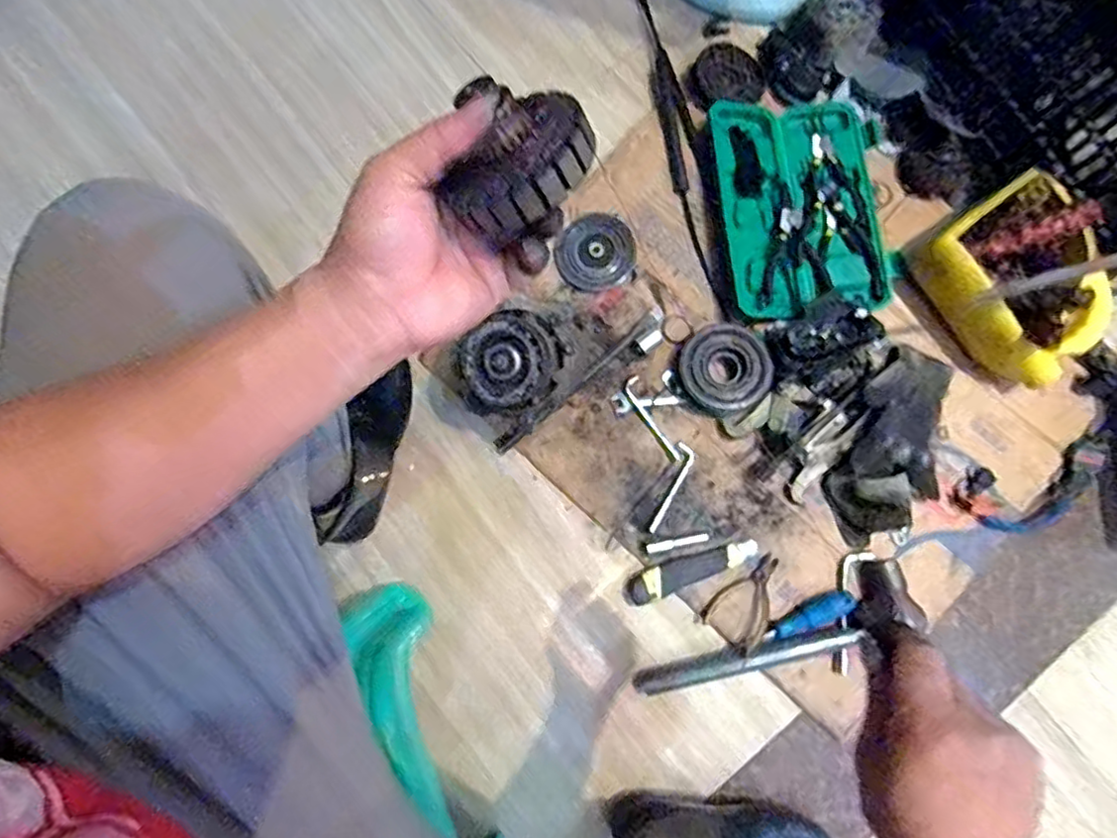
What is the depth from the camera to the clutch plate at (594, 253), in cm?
84.2
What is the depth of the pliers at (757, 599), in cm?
76.9
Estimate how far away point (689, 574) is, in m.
0.77
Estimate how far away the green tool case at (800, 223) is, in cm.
83.9
